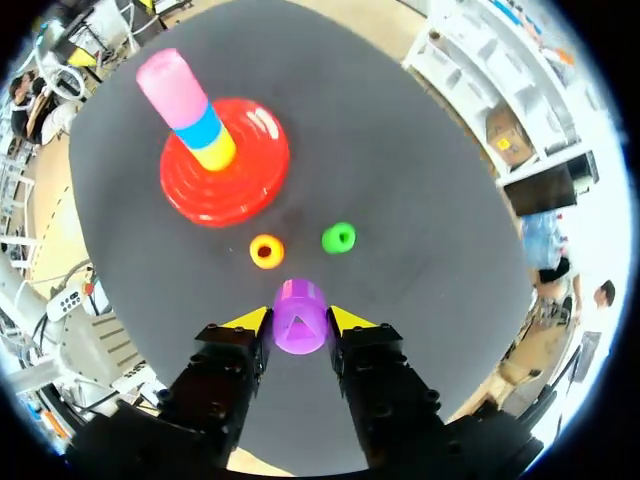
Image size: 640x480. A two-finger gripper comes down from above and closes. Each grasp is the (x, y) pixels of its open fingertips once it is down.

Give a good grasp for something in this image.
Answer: [[246, 250], [291, 251]]

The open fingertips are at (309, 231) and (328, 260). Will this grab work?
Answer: No

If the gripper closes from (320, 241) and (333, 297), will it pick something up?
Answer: No

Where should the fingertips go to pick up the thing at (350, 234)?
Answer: [[331, 216], [339, 260]]

